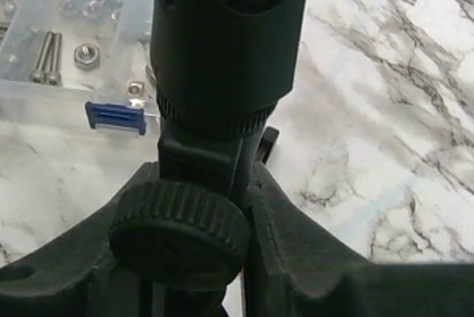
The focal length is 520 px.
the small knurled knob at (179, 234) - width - 2.4 cm
